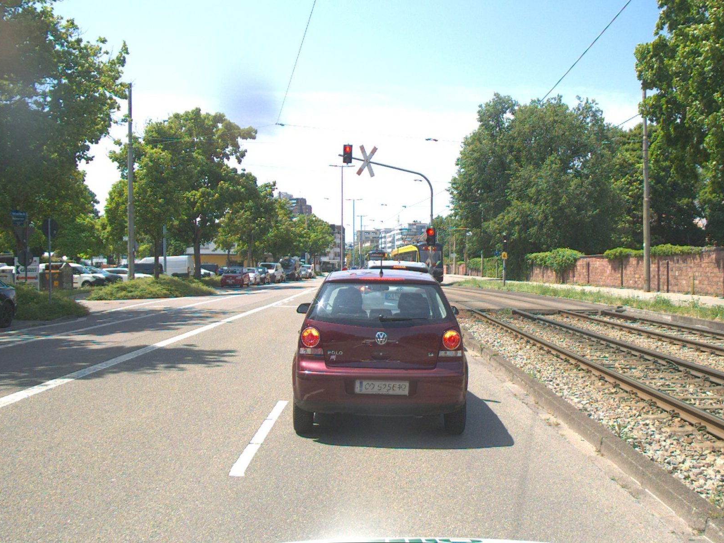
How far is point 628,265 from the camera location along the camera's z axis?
41.9 m

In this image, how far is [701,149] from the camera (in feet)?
99.6

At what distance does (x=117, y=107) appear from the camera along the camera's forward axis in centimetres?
2580

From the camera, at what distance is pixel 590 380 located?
33.7ft

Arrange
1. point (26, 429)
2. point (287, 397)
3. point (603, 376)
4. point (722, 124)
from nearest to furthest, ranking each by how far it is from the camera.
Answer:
1. point (26, 429)
2. point (287, 397)
3. point (603, 376)
4. point (722, 124)

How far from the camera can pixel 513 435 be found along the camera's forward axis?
6764mm

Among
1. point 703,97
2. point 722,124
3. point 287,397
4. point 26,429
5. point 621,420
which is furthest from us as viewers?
point 703,97

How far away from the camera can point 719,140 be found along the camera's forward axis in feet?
76.6

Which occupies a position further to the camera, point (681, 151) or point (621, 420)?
point (681, 151)

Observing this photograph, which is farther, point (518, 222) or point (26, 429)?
point (518, 222)

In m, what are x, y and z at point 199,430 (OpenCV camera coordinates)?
(-1.50, 1.40, 6.80)

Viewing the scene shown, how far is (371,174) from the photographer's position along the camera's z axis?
31273mm

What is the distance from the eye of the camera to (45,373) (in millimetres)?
10225

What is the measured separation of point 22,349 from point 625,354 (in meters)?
11.4

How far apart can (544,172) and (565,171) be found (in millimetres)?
3870

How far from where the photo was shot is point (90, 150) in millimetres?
24669

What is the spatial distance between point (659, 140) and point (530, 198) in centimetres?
4466

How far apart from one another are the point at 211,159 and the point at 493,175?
1225 inches

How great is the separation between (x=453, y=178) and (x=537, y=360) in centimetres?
6550

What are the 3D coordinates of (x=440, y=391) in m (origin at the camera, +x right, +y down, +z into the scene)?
(0.67, 0.98, 6.25)

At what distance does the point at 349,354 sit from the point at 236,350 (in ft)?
24.1

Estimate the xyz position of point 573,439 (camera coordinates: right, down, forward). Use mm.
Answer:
(1980, 1495, 6788)

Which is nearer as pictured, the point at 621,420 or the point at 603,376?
the point at 621,420
